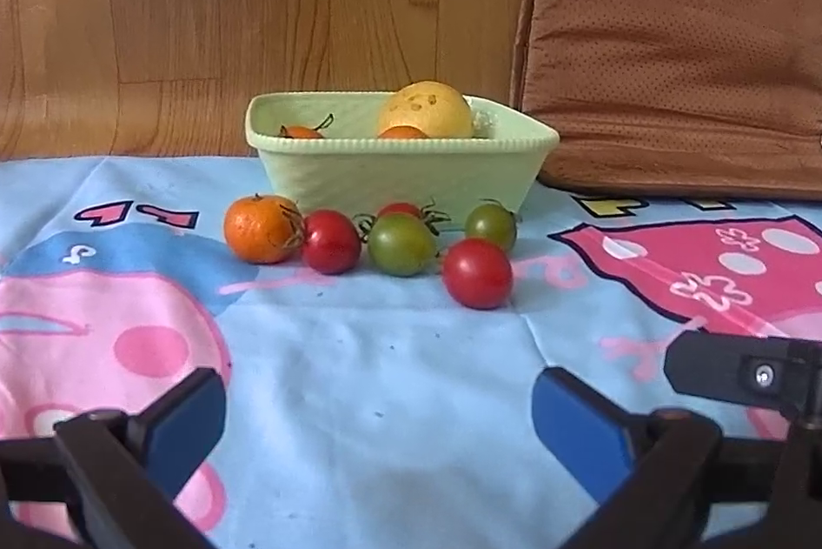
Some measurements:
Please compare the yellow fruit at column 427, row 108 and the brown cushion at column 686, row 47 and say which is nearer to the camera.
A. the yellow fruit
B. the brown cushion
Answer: A. the yellow fruit
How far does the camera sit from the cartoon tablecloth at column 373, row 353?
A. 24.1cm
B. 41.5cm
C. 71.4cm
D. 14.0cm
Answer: A. 24.1cm
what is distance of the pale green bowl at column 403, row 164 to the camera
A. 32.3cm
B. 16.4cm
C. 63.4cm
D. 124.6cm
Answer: A. 32.3cm
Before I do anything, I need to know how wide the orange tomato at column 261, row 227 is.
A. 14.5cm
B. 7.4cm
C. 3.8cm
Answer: C. 3.8cm
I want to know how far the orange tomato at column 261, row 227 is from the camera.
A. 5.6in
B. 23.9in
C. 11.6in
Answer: C. 11.6in
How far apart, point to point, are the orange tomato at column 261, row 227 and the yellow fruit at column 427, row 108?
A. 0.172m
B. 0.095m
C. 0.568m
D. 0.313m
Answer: A. 0.172m
